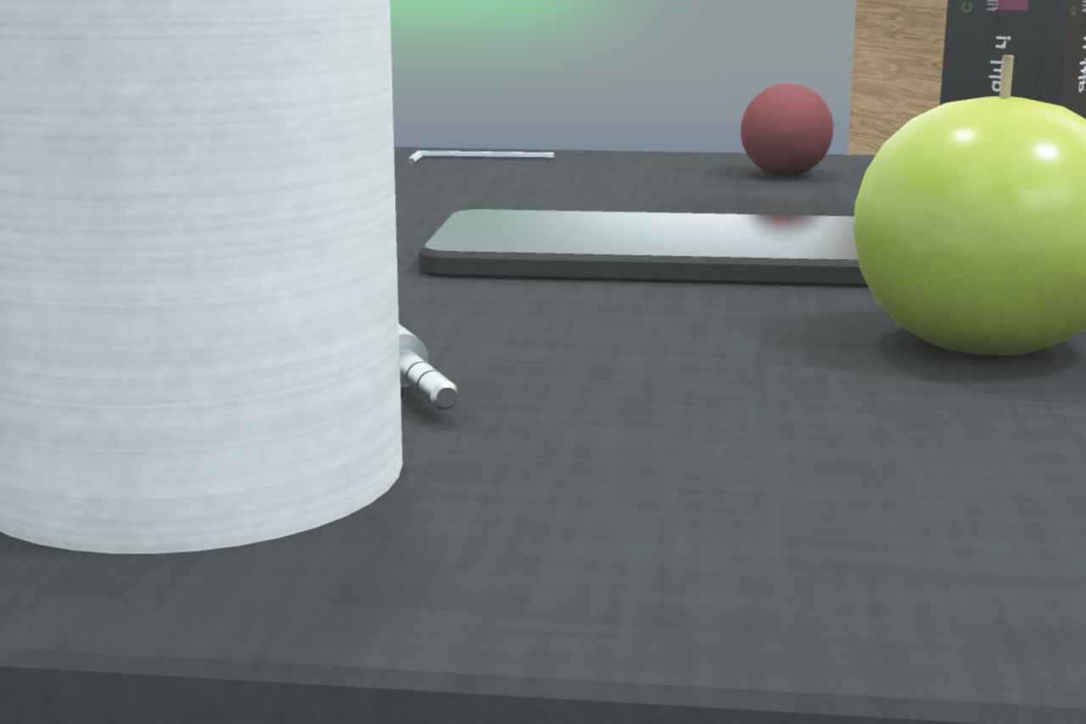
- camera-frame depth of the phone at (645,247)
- It's 45.0 cm away.
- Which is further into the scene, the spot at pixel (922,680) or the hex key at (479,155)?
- My answer is the hex key at (479,155).
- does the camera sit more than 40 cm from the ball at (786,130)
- yes
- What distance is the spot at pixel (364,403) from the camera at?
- 26.2 cm, roughly.
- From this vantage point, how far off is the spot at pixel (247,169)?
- Somewhere near 23.4 cm.
